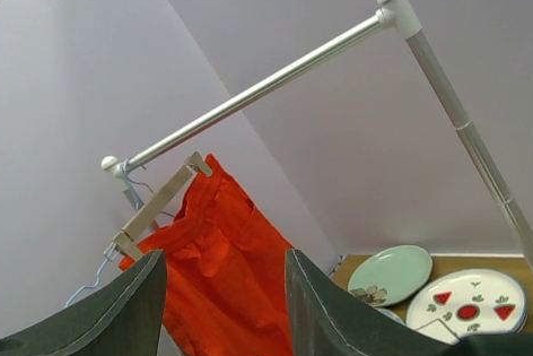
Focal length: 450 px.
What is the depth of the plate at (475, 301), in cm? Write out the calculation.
Real size: about 20.0 cm
Opposite edges: (407, 309), (525, 297)
Apparent size = sqrt((525 - 407)^2 + (309 - 297)^2) = 119 px
Depth = focal length * real size / apparent size = 450 * 20.0 / 119 = 75.6 cm
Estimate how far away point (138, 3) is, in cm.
97.0
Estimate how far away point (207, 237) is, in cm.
81.1
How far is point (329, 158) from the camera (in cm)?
103.2
